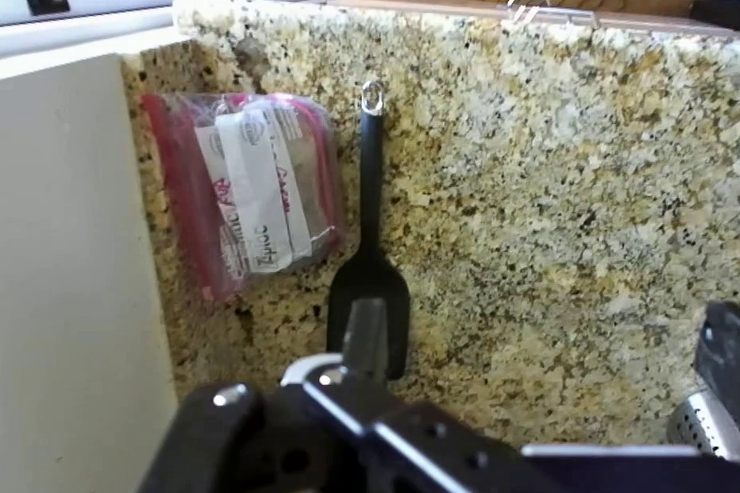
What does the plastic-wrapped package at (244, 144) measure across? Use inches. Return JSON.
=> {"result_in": 6.2}
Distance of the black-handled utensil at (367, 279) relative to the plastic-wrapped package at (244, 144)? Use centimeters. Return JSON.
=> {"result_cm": 20.9}
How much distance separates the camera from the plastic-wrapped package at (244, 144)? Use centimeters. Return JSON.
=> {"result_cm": 52.1}
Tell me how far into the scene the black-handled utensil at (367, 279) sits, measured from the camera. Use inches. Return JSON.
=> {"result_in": 26.1}
